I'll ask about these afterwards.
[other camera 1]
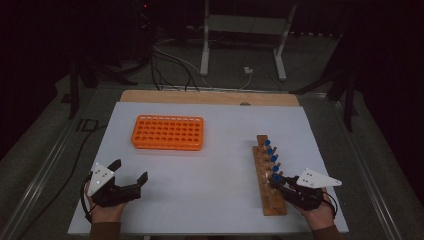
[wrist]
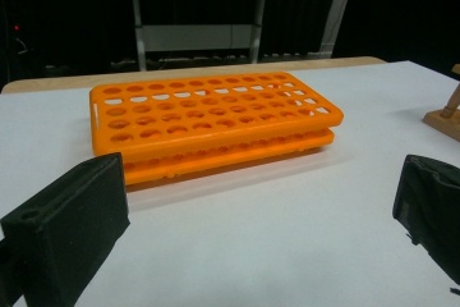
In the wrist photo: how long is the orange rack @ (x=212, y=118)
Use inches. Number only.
9.5
